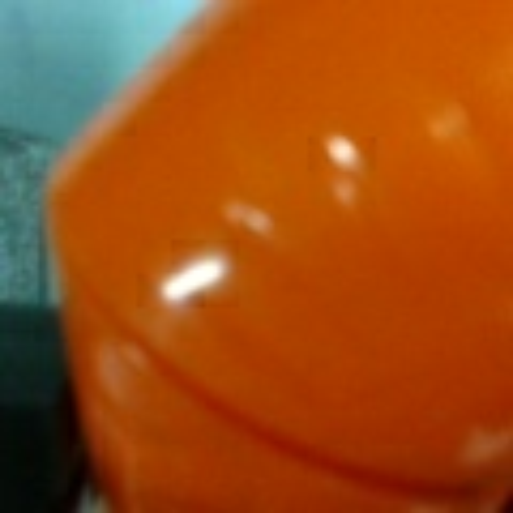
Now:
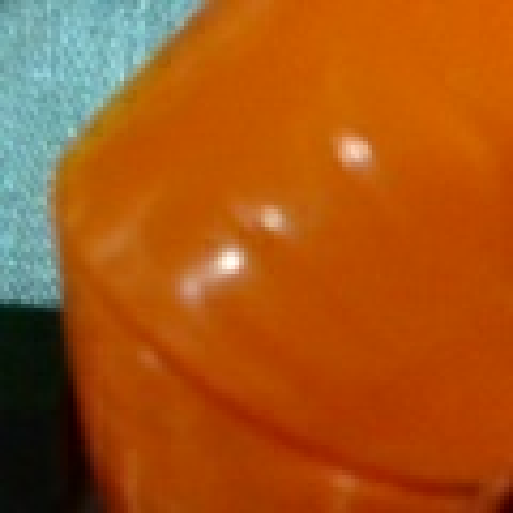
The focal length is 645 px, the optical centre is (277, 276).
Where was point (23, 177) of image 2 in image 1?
out of view
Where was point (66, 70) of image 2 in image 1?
out of view
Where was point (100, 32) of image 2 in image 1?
out of view
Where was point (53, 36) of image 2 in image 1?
out of view
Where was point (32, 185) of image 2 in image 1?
out of view
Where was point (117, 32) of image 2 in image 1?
out of view
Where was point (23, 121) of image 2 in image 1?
out of view
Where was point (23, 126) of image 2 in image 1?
out of view
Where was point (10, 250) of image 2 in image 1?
out of view
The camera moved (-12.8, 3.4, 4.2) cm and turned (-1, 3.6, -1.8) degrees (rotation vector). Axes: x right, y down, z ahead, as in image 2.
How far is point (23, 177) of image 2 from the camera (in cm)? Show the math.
In image 1: out of view, so can't triangulate
Depth ~ 12.8 cm
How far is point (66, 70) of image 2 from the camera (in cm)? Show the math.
In image 1: out of view, so can't triangulate
Depth ~ 12.5 cm
